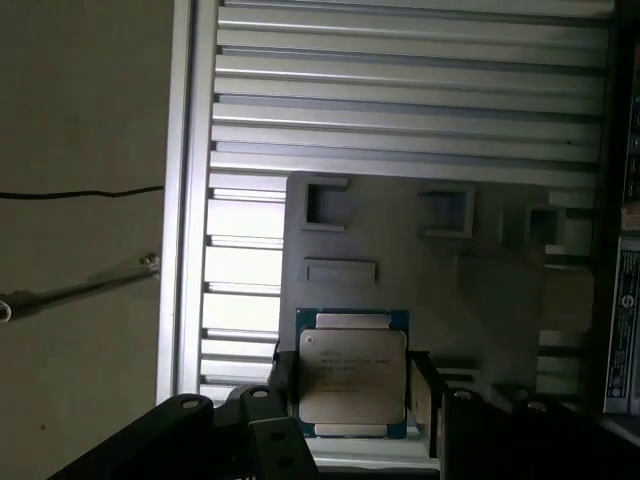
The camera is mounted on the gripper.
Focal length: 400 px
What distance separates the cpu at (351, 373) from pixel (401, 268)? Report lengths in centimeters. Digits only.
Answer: 18.1
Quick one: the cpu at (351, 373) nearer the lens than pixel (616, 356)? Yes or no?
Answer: Yes
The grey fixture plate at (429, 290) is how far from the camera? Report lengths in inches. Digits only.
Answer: 12.8
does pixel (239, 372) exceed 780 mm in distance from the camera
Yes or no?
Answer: No
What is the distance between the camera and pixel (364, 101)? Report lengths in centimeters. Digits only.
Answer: 32.8
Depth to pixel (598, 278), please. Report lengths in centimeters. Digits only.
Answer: 32.1
